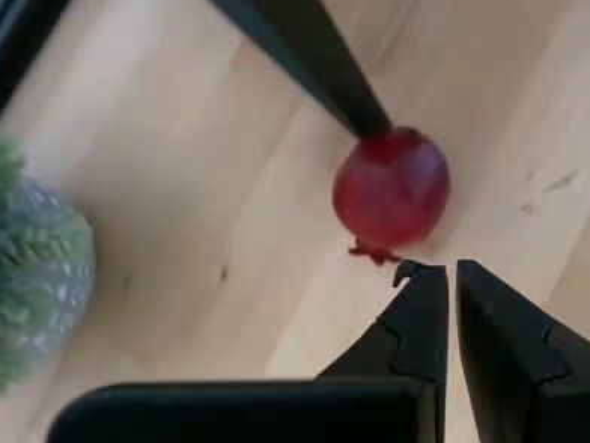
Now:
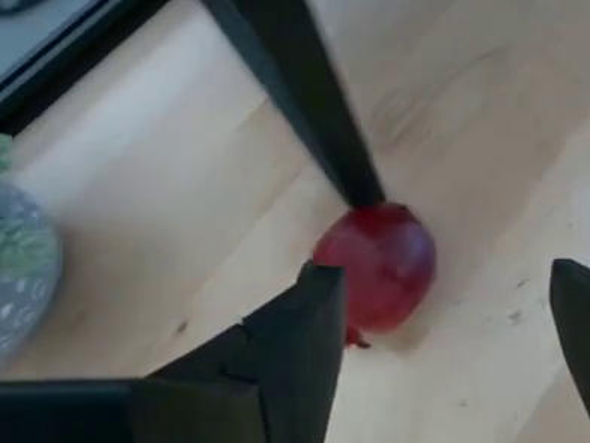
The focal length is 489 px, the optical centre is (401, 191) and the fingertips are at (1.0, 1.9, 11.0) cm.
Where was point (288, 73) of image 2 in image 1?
[292, 34]
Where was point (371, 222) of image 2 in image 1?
[381, 150]
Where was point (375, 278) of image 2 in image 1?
[396, 202]
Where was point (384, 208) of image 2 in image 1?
[393, 136]
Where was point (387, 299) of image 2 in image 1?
[410, 219]
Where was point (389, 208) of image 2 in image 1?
[397, 135]
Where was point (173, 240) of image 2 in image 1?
[191, 194]
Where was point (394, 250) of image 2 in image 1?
[409, 174]
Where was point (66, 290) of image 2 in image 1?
[105, 260]
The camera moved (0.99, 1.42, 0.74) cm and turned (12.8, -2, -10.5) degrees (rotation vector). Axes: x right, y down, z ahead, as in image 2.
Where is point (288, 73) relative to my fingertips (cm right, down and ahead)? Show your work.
Same point in image 1: (292, 34)
Lens distortion: small
Corrected for the turn = (292, 34) rotated by (-12.8, 2, 10.5) degrees = (334, 134)
Parallax in y = 134 − 73 = 61 px
Pixels from centre = 134 − 191 = -57 px
Depth = (focal length × move down − pixels from centre × move ahead) ÷ parallax = (489 × 1.42 − (-57) × 0.74) ÷ 61 = (694.38 − (-42.18)) ÷ 61 = 736.56 ÷ 61 = 12.1 cm
Right of the camera = (x − centre x) × depth ÷ focal length = (288 − 401) × 12.1 ÷ 489 = -2.8 cm
Down from the camera = (y − centre y) × depth ÷ focal length = (73 − 191) × 12.1 ÷ 489 = -2.9 cm
From the fingertips = (right, down, depth) − fingertips = (-2.8, -2.9, 12.1) − (1.0, 1.9, 11.0) = (-3.8, -4.8, 1.1) cm
Would closing now pinch that exact spot? no
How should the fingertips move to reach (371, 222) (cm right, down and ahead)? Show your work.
Same point in image 1: (381, 150)
Lens distortion: small
Corrected for the turn = (381, 150) rotated by (-12.8, 2, 10.5) degrees = (396, 258)
Parallax in y = 258 − 222 = 36 px
Pixels from centre = 258 − 191 = 67 px
Depth = (focal length × move down − pixels from centre × move ahead) ÷ parallax = (489 × 1.42 − 67 × 0.74) ÷ 36 = (694.38 − 49.58) ÷ 36 = 644.8 ÷ 36 = 17.9 cm
Right of the camera = (x − centre x) × depth ÷ focal length = (371 − 401) × 17.9 ÷ 489 = -1.1 cm
Down from the camera = (y − centre y) × depth ÷ focal length = (222 − 191) × 17.9 ÷ 489 = 1.1 cm
From the fingertips = (right, down, depth) − fingertips = (-1.1, 1.1, 17.9) − (1.0, 1.9, 11.0) = (-2.1, -0.8, 6.9) cm
Would closing now pinch that exact spot? no
